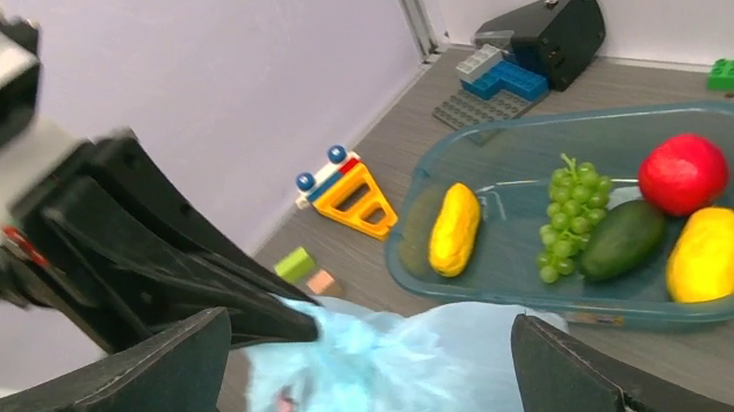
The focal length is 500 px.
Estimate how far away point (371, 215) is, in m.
0.71
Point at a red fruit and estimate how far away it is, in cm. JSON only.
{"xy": [685, 167], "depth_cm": 47.4}
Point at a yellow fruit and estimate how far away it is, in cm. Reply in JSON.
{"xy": [710, 264], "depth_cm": 42.3}
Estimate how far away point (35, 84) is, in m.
0.18
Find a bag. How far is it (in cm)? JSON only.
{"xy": [415, 377], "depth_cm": 21.1}
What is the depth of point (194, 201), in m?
0.78
